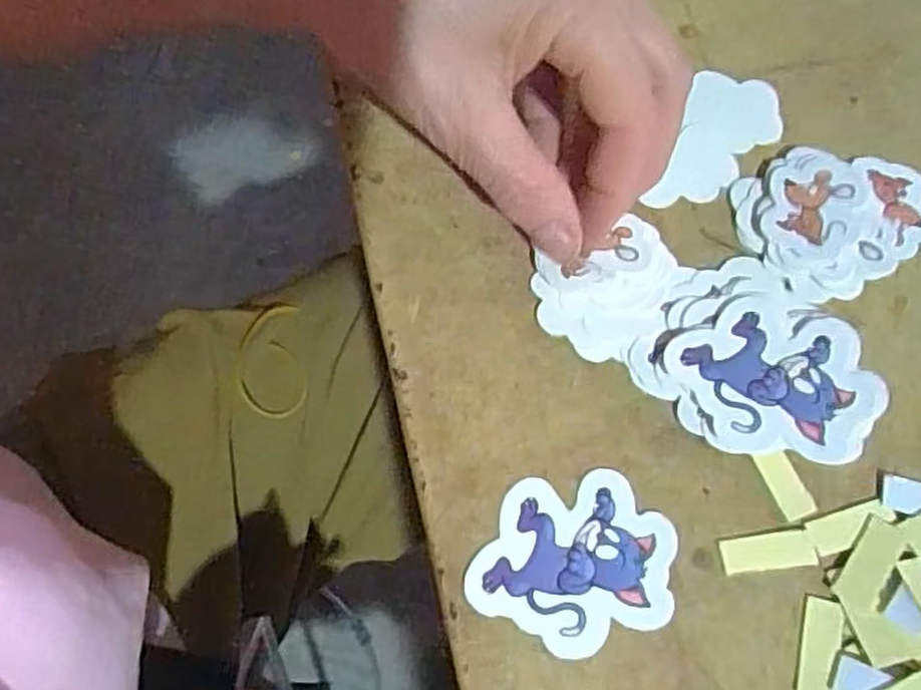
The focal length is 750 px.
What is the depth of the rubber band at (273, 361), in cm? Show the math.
Endpoints: (266, 308), (279, 419)
Physical span: about 6.2 cm
Span in the image = sqrt((279 - 266)^2 + (419 - 308)^2) = 112 px
Distance = focal length * physical span / span in the image = 750 * 6.2 / 112 = 41.5 cm
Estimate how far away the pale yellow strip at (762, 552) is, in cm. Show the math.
Endpoints: (720, 558), (814, 546)
Physical span: about 2.9 cm
Span in the image = sqrt((814 - 720)^2 + (558 - 546)^2) = 95 px
Distance = focal length * physical span / span in the image = 750 * 2.9 / 95 = 22.9 cm
